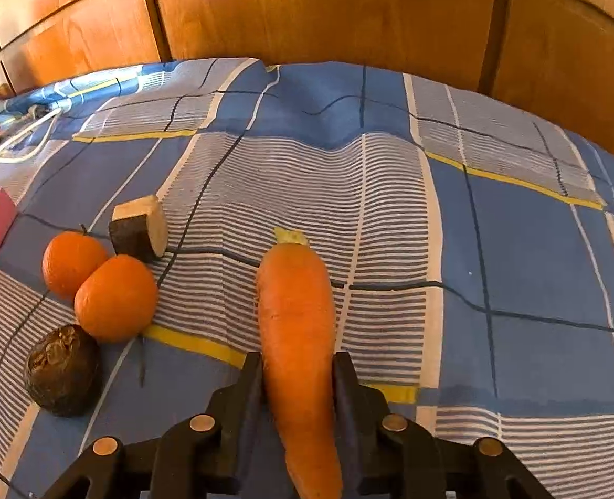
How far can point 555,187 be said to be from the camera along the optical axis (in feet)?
0.638

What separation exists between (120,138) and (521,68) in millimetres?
426

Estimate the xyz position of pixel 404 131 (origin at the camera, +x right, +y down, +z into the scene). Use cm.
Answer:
(7.0, -8.6, 21.6)

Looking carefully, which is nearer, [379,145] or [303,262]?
[303,262]

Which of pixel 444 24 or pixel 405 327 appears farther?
pixel 444 24

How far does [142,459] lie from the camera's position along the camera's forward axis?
0.197 ft

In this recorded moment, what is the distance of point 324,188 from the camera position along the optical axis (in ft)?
0.626

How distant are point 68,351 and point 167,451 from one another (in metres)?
0.084

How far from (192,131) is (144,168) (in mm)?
50

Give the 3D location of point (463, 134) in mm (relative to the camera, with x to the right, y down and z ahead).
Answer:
(125, -94, 225)

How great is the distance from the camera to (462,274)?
0.144 metres

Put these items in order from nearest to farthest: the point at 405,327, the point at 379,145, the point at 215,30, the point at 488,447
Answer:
the point at 488,447 → the point at 405,327 → the point at 379,145 → the point at 215,30

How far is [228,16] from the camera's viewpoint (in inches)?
11.58

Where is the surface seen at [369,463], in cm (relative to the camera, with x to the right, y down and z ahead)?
(1.5, 5.0, 6.2)

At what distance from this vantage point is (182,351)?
0.130 metres

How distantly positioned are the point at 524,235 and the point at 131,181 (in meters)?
0.270

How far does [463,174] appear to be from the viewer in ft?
0.657

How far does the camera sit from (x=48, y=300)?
0.480 feet

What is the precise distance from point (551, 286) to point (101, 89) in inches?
21.53

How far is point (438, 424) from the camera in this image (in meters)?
0.099

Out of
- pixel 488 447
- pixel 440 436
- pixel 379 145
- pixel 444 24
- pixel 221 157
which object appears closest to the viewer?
pixel 488 447

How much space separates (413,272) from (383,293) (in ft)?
0.055
